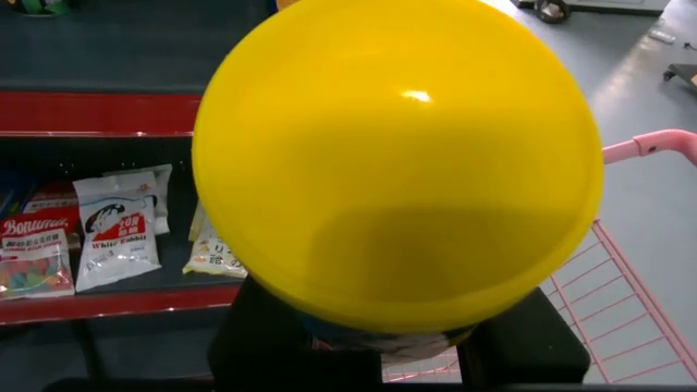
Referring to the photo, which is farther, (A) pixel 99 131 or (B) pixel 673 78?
(B) pixel 673 78

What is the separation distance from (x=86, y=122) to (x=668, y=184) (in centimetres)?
240.8

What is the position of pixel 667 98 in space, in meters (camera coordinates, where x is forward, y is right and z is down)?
(2.357, 2.092, -0.659)

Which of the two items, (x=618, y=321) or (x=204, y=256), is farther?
(x=618, y=321)

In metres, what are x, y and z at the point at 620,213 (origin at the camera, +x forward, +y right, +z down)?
(1.664, 1.258, 0.078)

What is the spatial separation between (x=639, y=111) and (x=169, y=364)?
2814 mm

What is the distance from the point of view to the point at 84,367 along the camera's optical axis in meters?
0.852

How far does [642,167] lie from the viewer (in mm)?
1887

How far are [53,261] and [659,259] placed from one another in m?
2.072

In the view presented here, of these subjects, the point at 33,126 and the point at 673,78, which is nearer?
the point at 33,126

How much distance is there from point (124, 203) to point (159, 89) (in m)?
0.433

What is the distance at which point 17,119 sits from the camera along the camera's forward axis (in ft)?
1.019

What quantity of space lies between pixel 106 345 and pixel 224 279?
0.515 m

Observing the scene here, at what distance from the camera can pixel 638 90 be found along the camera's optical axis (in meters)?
2.349

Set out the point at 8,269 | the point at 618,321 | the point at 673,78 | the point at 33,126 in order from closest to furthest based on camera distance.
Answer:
the point at 33,126
the point at 8,269
the point at 618,321
the point at 673,78

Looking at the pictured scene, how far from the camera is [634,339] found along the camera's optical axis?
129.6cm

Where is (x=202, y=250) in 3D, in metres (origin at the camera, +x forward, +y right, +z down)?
(0.641, -0.272, 0.098)

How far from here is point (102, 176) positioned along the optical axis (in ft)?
2.409

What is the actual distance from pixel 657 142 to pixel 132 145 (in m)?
0.888

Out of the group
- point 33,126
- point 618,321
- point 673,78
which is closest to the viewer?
point 33,126

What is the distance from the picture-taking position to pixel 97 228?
0.631 meters

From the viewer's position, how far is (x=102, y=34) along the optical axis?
38.8 centimetres

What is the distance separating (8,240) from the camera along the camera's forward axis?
60.6cm
